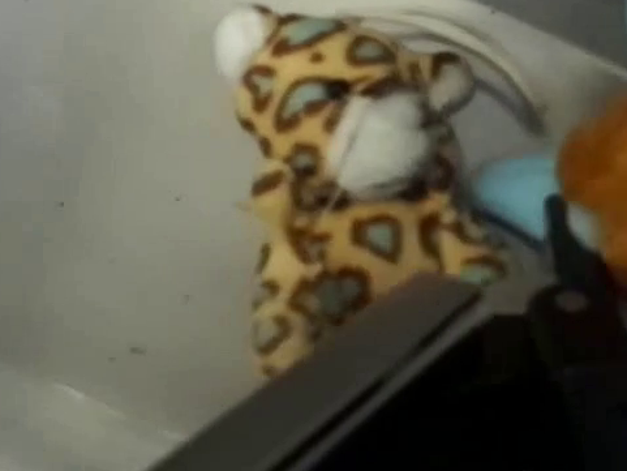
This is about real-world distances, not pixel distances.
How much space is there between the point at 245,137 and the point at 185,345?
44 mm

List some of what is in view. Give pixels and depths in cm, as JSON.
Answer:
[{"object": "sink", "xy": [71, 135], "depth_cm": 20.2}]

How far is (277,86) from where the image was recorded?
16.9 centimetres

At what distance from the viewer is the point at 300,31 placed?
17.1 centimetres

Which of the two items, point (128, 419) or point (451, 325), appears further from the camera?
point (128, 419)

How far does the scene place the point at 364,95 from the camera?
16.3 centimetres

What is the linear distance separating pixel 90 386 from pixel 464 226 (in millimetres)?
88

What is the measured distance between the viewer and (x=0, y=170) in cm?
20.6

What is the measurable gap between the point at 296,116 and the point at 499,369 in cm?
6.5

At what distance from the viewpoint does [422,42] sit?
184 millimetres

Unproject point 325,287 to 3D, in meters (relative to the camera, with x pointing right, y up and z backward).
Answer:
(0.002, -0.009, -0.163)

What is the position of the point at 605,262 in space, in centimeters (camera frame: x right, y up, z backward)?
(4.3, -0.4, -13.7)

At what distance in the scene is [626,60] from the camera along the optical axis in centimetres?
17.6

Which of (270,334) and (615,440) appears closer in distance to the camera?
(615,440)

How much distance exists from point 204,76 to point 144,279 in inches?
1.69

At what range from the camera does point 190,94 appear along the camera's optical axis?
0.643 ft

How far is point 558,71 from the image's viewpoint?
0.590 feet

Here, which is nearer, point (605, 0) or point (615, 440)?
point (615, 440)
